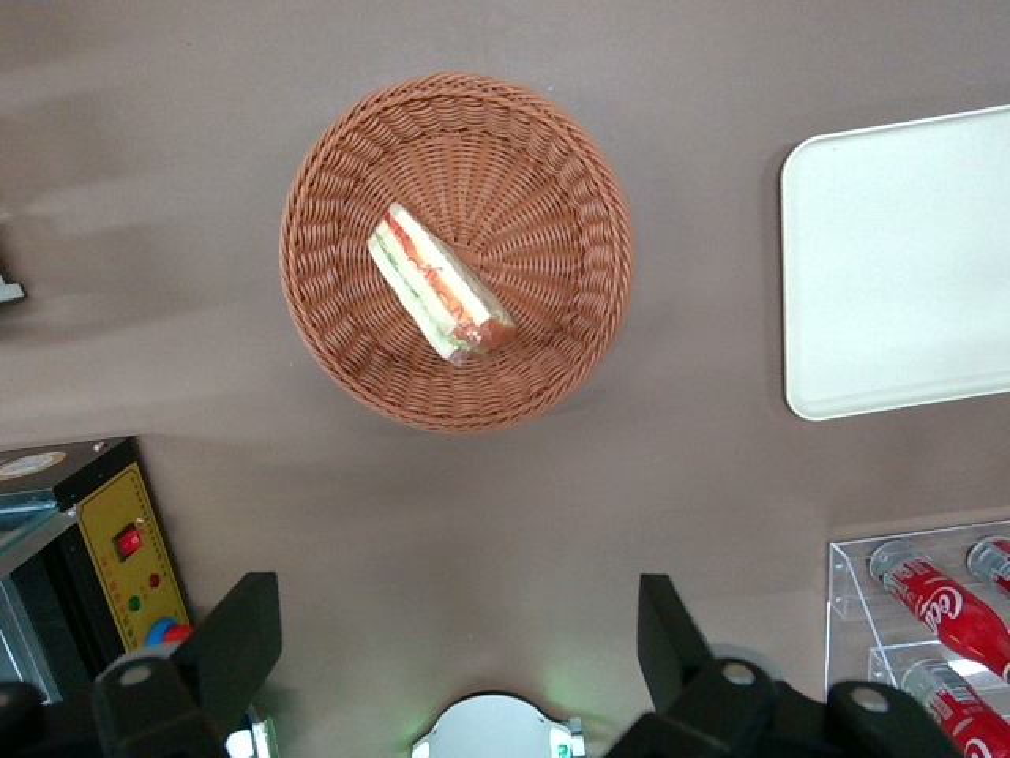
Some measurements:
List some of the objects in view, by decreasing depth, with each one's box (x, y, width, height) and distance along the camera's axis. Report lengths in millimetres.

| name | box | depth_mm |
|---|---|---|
| clear plastic bin | [825, 521, 185, 196] | 690 |
| white tray | [781, 106, 229, 314] | 562 |
| red soda bottle | [870, 540, 140, 141] | 552 |
| red soda bottle | [901, 659, 109, 99] | 546 |
| brown wicker basket | [281, 74, 352, 357] | 523 |
| wrapped sandwich | [368, 204, 148, 161] | 456 |

